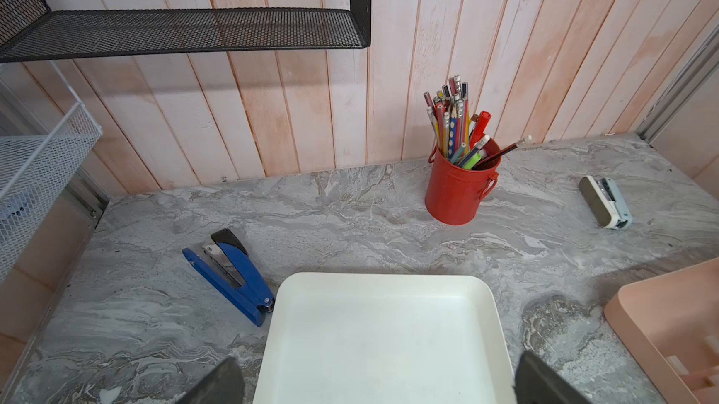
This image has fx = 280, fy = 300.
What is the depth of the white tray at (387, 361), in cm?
30.5
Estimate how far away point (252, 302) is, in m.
0.35
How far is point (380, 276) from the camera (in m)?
0.36
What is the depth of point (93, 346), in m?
0.33
